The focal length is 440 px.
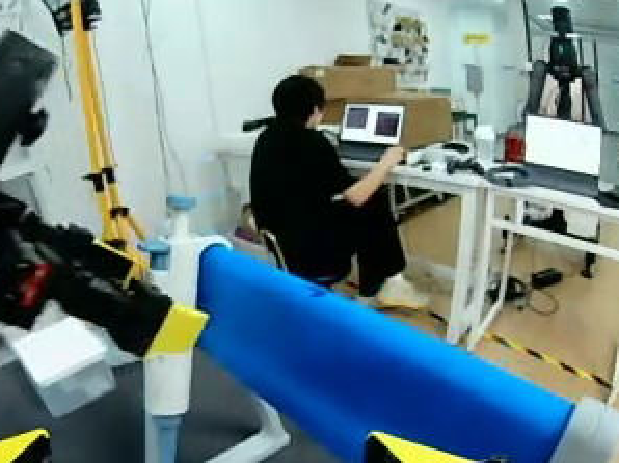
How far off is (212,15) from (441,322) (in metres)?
2.327

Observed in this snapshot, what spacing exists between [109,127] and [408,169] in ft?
5.275

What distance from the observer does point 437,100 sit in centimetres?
338.9

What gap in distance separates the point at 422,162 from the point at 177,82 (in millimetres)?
1594

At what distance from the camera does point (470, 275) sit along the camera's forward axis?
6.128ft

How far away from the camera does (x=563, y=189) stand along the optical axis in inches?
57.22

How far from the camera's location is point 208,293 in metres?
0.256

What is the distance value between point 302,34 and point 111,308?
354.6 cm

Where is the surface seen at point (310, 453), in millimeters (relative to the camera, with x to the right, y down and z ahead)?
(9, 230, 419)

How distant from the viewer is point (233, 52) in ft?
9.260

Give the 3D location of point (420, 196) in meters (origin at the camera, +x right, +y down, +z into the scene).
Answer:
(0.915, -0.298, 3.514)

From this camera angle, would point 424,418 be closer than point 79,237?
Yes

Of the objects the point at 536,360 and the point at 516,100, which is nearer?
the point at 536,360

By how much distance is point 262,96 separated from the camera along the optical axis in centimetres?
308.7

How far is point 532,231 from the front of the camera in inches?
58.60

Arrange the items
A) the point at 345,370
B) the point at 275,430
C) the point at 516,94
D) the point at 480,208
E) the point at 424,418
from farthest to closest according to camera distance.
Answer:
the point at 516,94 > the point at 480,208 > the point at 275,430 > the point at 345,370 > the point at 424,418

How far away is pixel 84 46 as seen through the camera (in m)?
1.486

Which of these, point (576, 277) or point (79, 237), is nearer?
point (79, 237)

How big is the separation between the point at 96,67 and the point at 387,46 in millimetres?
3028

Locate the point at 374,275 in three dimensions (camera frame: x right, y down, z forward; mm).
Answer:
(303, 193, 1999)

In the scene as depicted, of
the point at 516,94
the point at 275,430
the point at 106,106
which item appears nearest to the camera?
the point at 275,430

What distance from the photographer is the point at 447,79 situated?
5392 mm

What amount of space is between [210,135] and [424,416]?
9.190ft
